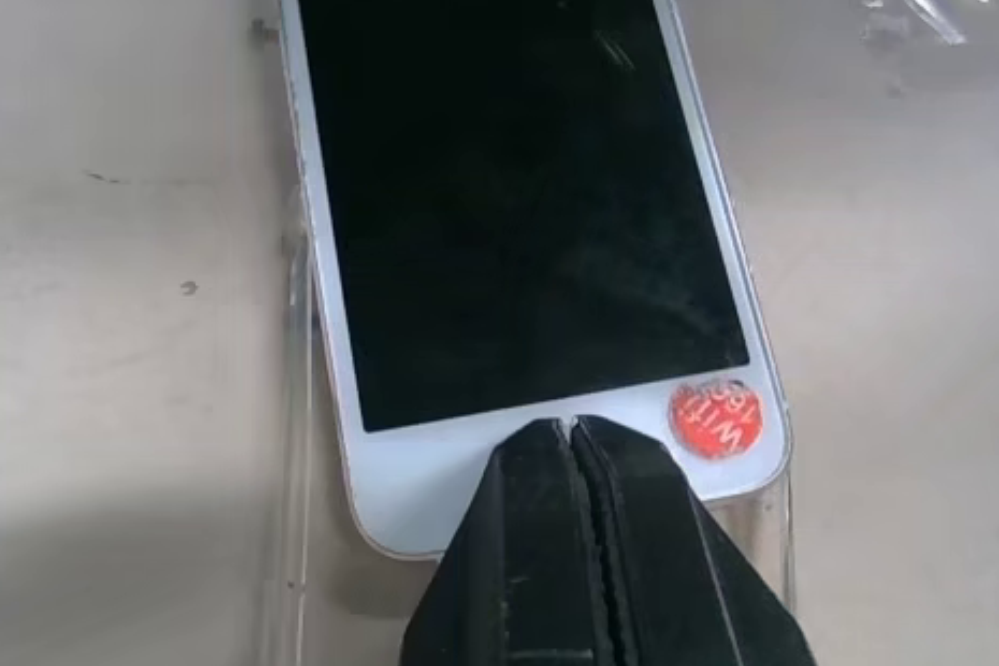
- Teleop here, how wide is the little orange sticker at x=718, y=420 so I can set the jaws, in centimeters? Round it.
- That'd be about 1 centimeter.
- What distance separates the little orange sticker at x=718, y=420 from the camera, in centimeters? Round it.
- Estimated at 10 centimeters.
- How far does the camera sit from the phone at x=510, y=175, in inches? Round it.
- It's 4 inches away.
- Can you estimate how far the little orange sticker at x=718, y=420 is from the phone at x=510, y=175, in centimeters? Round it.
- About 4 centimeters apart.
